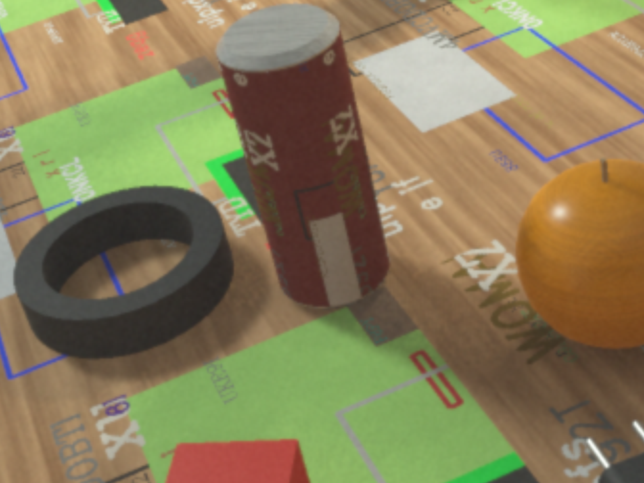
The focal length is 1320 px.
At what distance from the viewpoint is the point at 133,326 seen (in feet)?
1.97

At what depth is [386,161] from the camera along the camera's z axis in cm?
69.5

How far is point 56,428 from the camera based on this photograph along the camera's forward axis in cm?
57.8

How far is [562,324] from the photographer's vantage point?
52.8 cm

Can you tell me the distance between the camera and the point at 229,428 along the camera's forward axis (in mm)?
557

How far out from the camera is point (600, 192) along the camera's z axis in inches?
20.30
